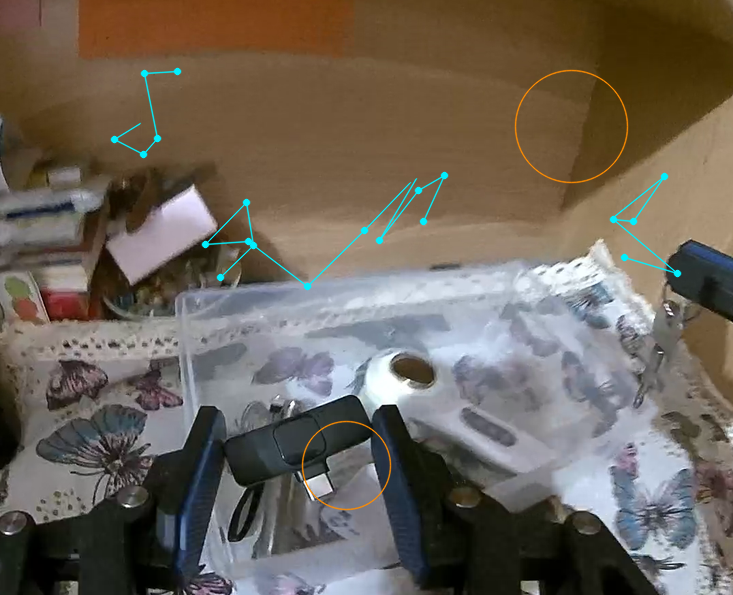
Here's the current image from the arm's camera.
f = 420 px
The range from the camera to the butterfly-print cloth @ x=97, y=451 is 191 millimetres.
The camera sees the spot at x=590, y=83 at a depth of 400 millimetres.
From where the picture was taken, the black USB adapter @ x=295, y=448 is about 115 millimetres away.
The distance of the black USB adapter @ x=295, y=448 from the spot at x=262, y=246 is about 279 millimetres.
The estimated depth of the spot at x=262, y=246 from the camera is 369 millimetres.
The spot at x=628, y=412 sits 310 millimetres from the camera.
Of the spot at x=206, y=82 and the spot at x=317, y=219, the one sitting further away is the spot at x=317, y=219.
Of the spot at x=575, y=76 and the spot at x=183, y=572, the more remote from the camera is the spot at x=575, y=76.
